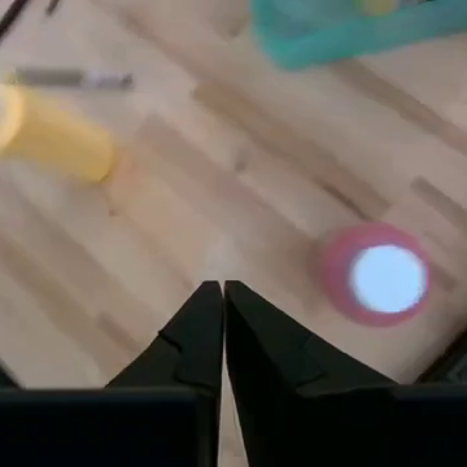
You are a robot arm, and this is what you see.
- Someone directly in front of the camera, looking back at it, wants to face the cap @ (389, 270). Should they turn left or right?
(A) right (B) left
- B
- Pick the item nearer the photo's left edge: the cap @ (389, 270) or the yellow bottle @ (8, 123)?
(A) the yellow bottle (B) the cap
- A
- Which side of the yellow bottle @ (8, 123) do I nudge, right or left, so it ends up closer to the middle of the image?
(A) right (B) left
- B
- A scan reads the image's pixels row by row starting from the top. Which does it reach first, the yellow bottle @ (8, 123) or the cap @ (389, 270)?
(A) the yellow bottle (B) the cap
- A
